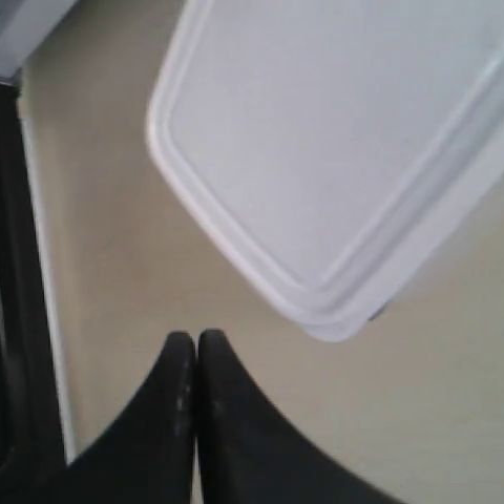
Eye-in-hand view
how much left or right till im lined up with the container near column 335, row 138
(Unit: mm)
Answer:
Should be 46 millimetres to the right.
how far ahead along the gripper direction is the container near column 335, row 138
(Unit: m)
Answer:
Estimated 0.06 metres.
